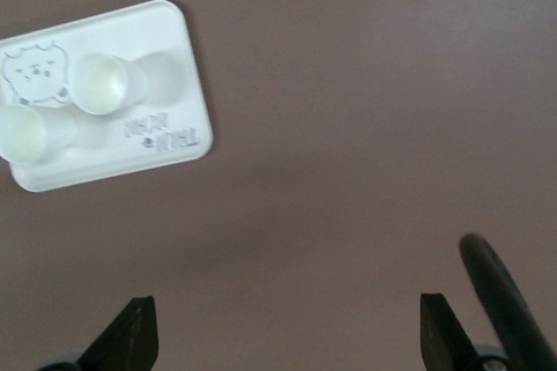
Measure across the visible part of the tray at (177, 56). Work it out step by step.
Real size ≈ 22.4 cm
Opposite edges: (73, 22), (110, 177)
Size in the image = √((110 − 73)² + (177 − 22)²) = 159 px
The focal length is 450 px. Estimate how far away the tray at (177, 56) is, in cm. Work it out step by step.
Depth = focal length × real size / size in the image = 450 × 22.4 / 159 = 63.4 cm
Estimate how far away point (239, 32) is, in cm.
60.0
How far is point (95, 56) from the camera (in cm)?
55.1
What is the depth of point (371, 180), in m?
0.606
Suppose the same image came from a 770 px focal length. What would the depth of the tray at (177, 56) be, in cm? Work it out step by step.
Depth = focal length × real size / size in the image = 770 × 22.4 / 159 = 108.5 cm
